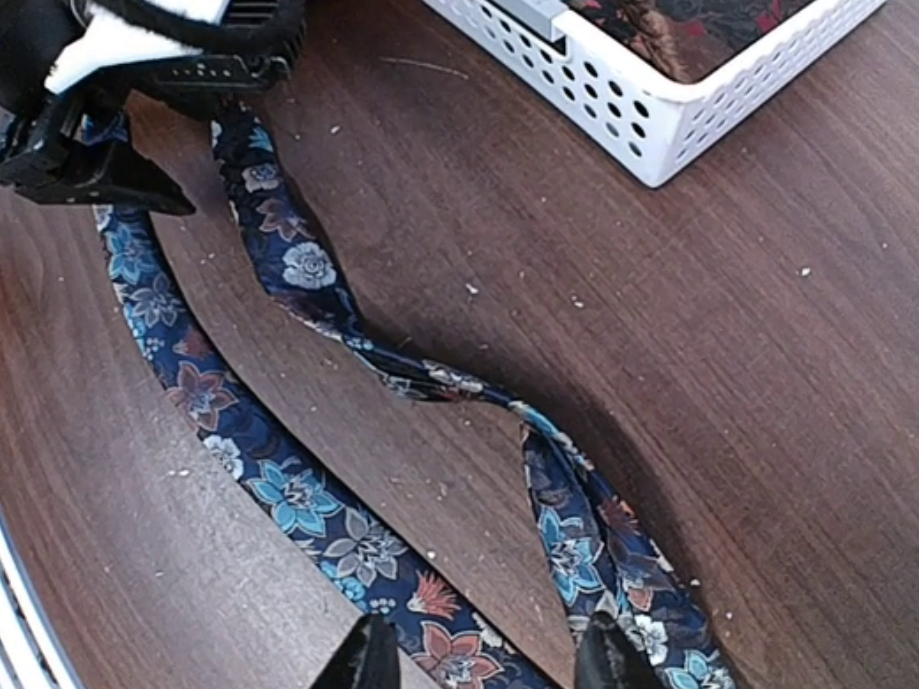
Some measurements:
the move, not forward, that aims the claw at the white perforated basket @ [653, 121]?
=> 7.0 cm to the right, 7.0 cm up
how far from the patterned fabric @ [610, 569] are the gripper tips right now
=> 14.4 cm
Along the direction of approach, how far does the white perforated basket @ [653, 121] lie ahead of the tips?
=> 17.8 cm
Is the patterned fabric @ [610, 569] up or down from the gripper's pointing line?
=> down
